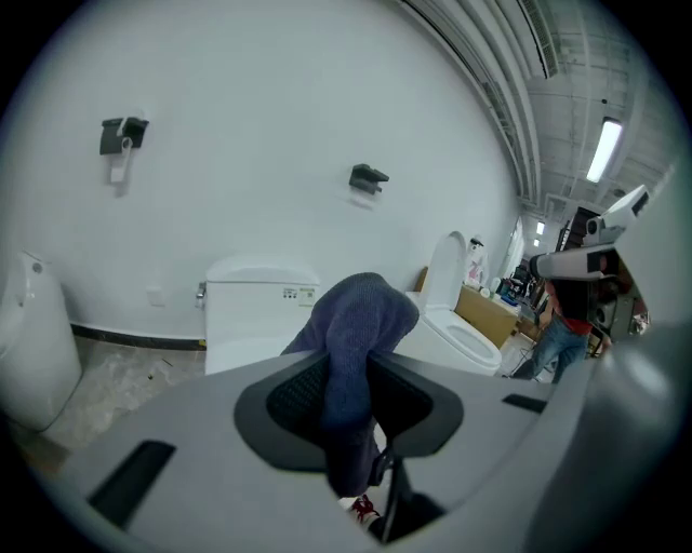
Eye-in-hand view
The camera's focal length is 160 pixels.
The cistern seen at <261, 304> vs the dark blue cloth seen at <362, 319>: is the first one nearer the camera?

Nope

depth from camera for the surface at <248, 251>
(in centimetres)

Approximately 66.2 cm

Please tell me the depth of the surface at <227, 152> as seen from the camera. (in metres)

Approximately 0.460 m

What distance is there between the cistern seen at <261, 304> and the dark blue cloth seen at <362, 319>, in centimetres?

Approximately 46.9 cm

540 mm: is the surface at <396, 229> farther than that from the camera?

Yep

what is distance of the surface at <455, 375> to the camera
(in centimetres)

Approximately 6.2 cm

